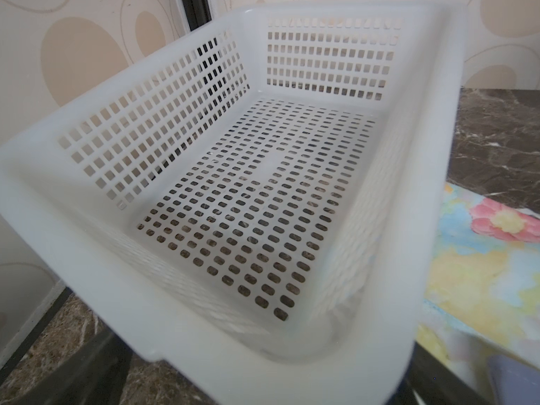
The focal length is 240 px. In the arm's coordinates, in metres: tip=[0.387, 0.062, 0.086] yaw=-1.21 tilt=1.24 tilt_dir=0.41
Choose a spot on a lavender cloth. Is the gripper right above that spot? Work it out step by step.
Lavender cloth: pixel (520, 385)
Spot straight below the gripper: (269, 366)
Gap right in the picture: about 0.137 m
Gap up in the picture: about -0.011 m
Picture right, in the arm's axes = (cos(yaw), sin(yaw)) = (cos(-1.21), sin(-1.21)) = (0.353, -0.936)
Picture up, in the arm's axes = (-sin(yaw), cos(yaw)) = (0.936, 0.353)
Move = gap right * picture right + gap up * picture up = 0.137 * (0.353, -0.936) + (-0.011) * (0.936, 0.353) = (0.038, -0.132) m
New position = tip + move = (0.387, 0.062) + (0.038, -0.132) = (0.425, -0.070) m
Distance to move = sqrt(0.038^2 + (-0.132)^2) = 0.137 m
Lined up (within 0.02 m)? 0.137 >= 0.02, so no
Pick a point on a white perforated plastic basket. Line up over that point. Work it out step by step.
White perforated plastic basket: pixel (225, 193)
Spot straight below the gripper: (269, 366)
Gap right in the picture: about -0.038 m
Gap up in the picture: about 0.142 m
Picture right, in the arm's axes = (cos(yaw), sin(yaw)) = (cos(-1.21), sin(-1.21)) = (0.353, -0.936)
Picture up, in the arm's axes = (-sin(yaw), cos(yaw)) = (0.936, 0.353)
Move = gap right * picture right + gap up * picture up = -0.038 * (0.353, -0.936) + 0.142 * (0.936, 0.353) = (0.119, 0.086) m
New position = tip + move = (0.387, 0.062) + (0.119, 0.086) = (0.506, 0.148) m
Distance to move = sqrt(0.119^2 + 0.086^2) = 0.147 m
Lined up before moving (within 0.02 m)? 0.147 >= 0.02, so no
